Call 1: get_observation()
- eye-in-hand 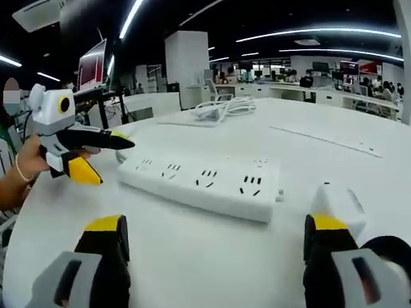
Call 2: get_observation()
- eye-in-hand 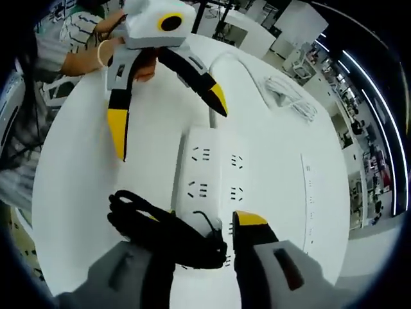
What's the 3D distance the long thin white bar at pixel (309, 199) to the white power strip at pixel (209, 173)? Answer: About 28.5 cm
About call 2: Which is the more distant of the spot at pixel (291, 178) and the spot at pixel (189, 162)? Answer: The spot at pixel (291, 178)
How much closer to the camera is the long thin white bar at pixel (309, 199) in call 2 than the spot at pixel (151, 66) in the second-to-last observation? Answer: 469.5 cm
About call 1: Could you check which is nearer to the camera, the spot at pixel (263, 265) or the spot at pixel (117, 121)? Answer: The spot at pixel (263, 265)
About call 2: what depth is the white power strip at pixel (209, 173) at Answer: About 16.3 cm
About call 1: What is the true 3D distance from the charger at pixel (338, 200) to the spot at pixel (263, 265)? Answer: About 7.6 cm
